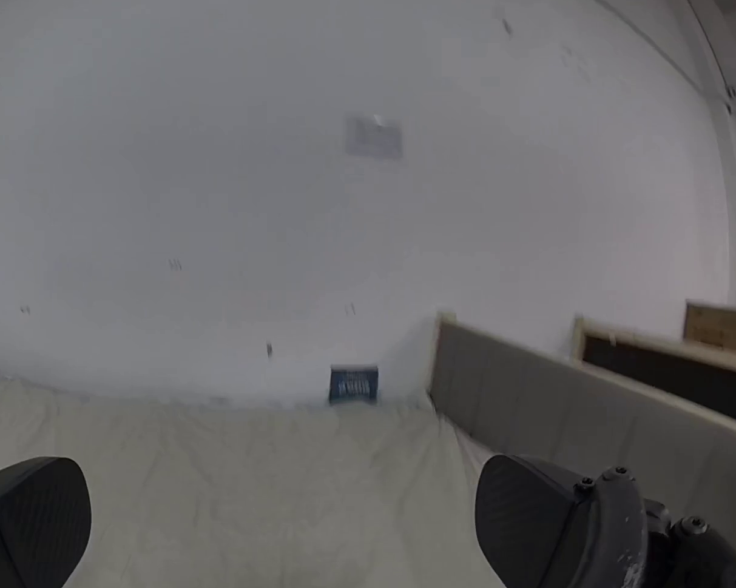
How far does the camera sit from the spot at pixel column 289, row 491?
about 24.2 in
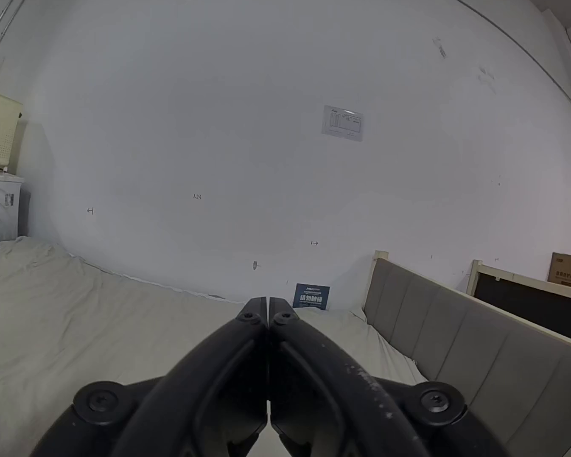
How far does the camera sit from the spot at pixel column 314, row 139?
about 45.2 in
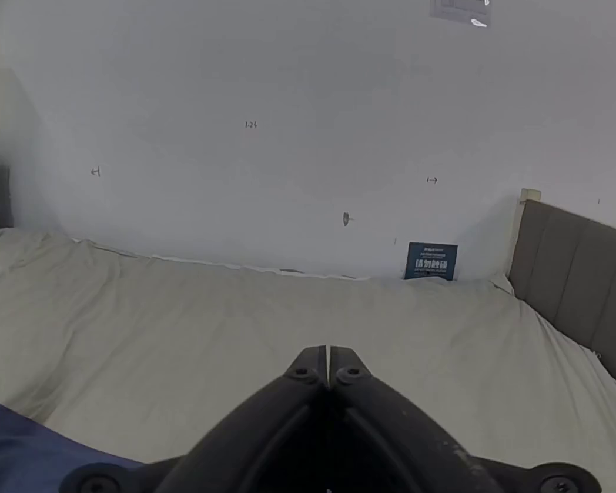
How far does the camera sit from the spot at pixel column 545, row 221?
about 31.1 in
